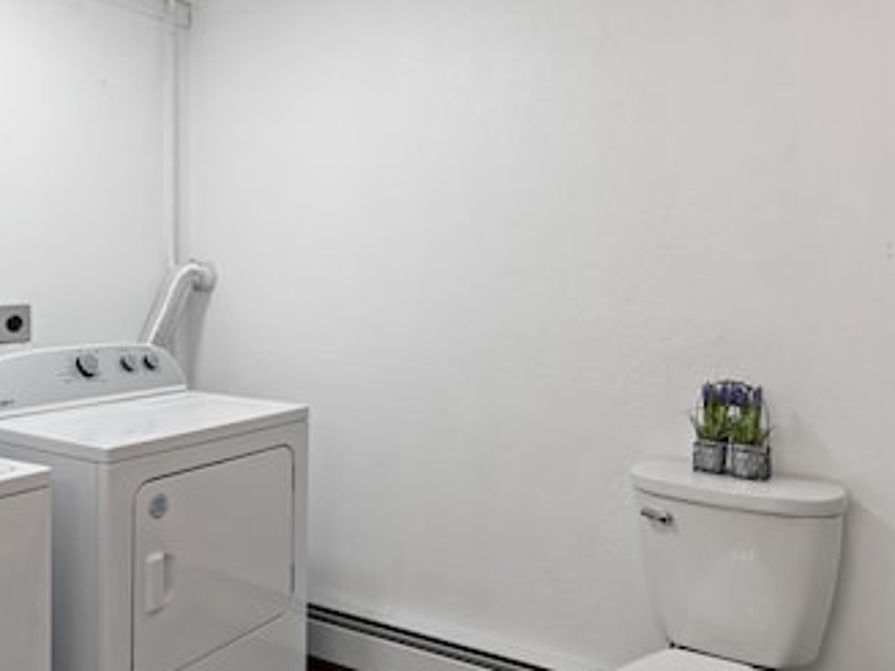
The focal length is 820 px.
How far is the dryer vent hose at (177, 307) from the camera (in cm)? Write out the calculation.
Endpoints: (206, 262), (147, 345)
Real span ≈ 34.4 cm
Span in pixels = √((206 - 147)² + (345 - 262)²) = 102 px
Depth = focal length · real span / span in pixels = 820 · 34.4 / 102 = 276.5 cm
